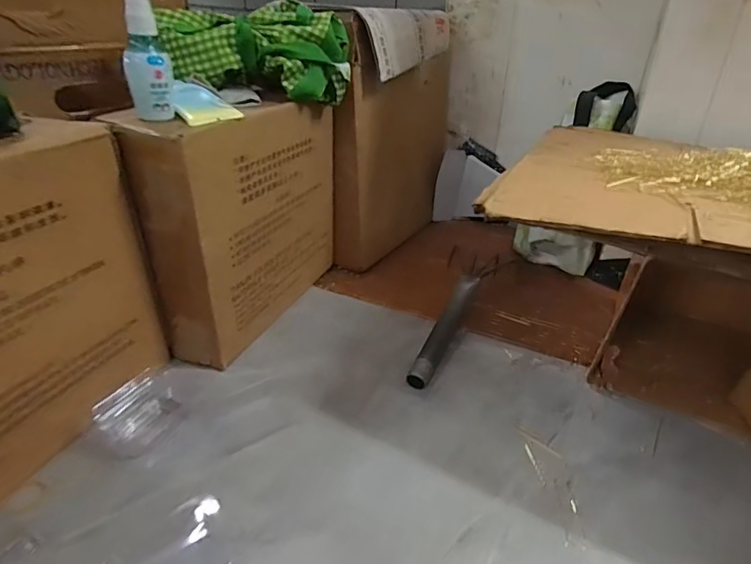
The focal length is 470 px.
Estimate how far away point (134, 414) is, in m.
0.435
